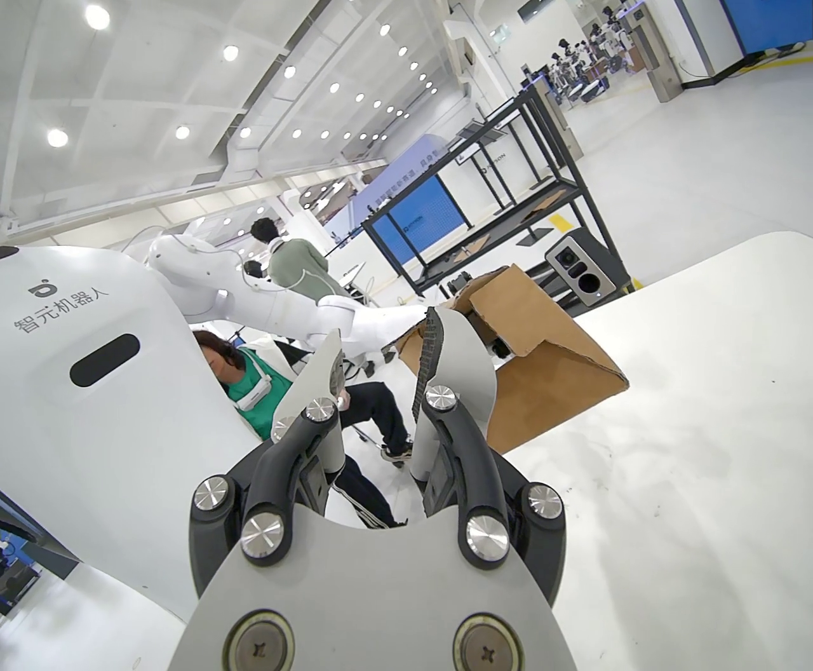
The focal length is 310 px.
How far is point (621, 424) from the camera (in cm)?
37.7
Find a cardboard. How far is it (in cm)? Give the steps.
Pixel: (560, 371)
Edge pixels: (486, 275), (563, 421)
Apparent span = √((563 - 486)² + (421 - 275)²) = 165 px
Real span ≈ 8.3 cm
Depth = focal length × real span / apparent span = 310 × 8.3 / 165 = 15.6 cm
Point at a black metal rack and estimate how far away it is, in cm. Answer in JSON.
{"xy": [521, 217], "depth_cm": 134.6}
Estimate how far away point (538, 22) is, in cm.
396.5
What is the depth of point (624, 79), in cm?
375.7
